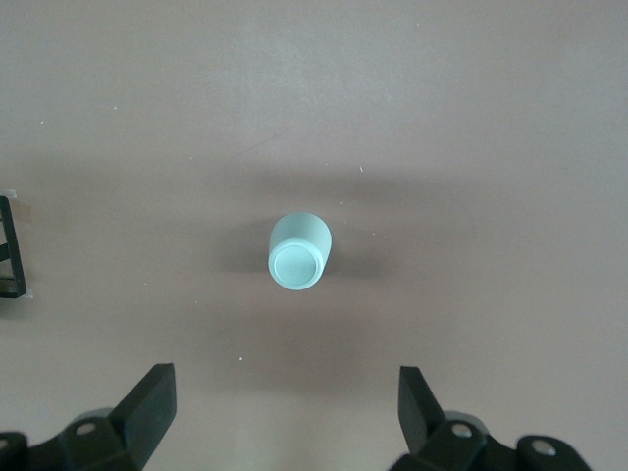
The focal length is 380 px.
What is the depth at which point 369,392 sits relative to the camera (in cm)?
52.8

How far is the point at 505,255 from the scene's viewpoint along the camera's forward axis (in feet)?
1.529

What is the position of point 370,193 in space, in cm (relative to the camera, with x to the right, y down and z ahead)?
(6.3, -5.1, 44.8)

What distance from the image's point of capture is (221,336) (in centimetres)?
50.8

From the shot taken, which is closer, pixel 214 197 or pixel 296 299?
pixel 214 197

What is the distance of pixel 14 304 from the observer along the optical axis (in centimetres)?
50.1

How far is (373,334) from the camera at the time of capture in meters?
0.502

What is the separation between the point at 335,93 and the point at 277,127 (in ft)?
0.242

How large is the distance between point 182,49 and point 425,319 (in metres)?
0.431

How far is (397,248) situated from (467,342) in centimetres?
16.6

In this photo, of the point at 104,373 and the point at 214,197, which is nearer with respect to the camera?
the point at 214,197

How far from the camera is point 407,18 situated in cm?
39.4

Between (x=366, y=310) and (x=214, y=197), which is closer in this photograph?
(x=214, y=197)

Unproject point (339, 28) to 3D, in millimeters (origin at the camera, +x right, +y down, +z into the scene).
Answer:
(24, -220, 398)

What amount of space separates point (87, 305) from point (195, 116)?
0.291 metres

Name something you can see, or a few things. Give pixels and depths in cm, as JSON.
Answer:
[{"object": "mint cup", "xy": [299, 251], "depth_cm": 38.1}]

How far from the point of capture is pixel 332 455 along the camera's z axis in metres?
0.562

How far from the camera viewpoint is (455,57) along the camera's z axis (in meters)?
0.404
